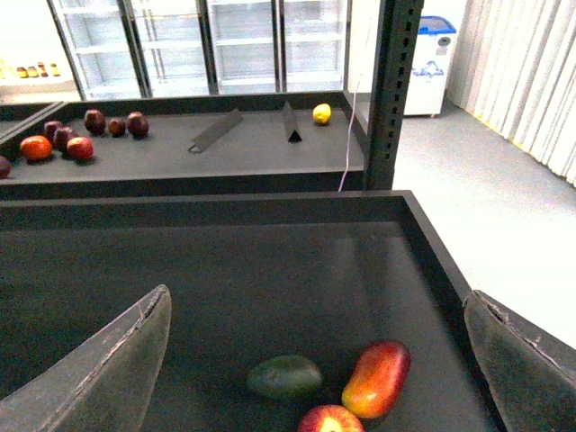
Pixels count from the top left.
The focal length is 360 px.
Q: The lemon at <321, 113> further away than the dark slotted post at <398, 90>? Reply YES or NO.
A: YES
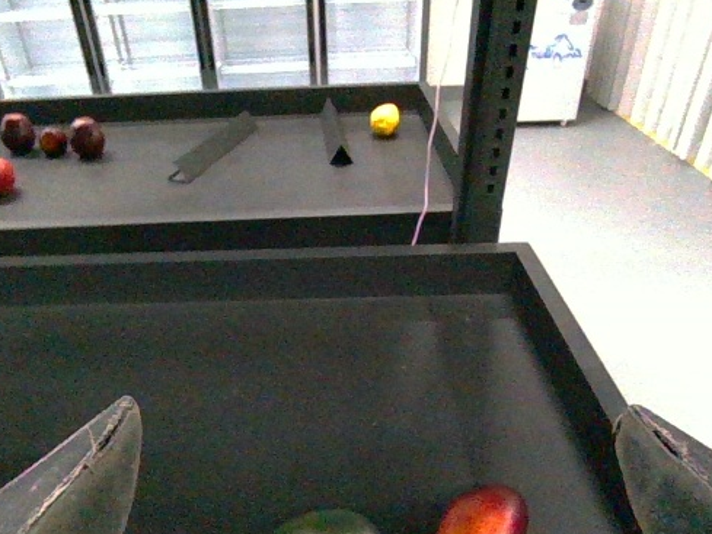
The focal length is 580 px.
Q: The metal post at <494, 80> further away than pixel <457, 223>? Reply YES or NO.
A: NO
